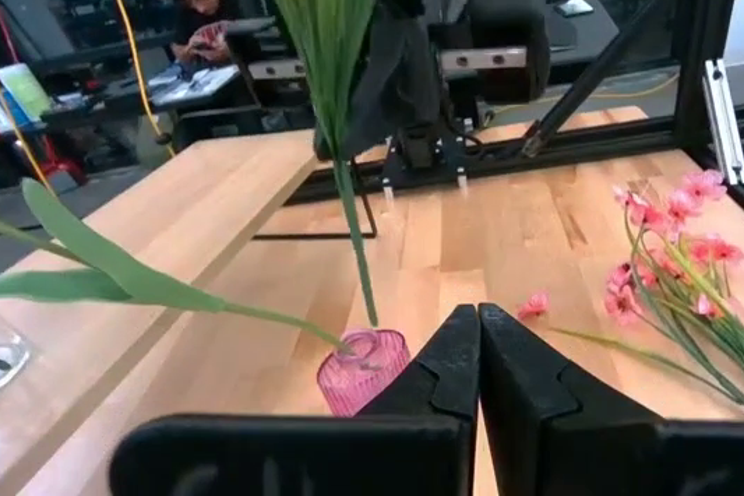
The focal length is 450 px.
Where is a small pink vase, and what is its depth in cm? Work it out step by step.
Position in the image: (359, 369)
Edges: (324, 399), (396, 331)
Size in pixels = √((396 − 324)² + (399 − 331)²) = 99 px
True size ≈ 6.9 cm
Depth = focal length × true size ÷ size in pixels = 450 × 6.9 ÷ 99 = 31.4 cm
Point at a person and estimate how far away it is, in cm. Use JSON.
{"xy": [210, 27], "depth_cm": 208.1}
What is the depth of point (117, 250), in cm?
19.5
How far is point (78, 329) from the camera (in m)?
0.273
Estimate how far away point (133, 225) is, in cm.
37.8
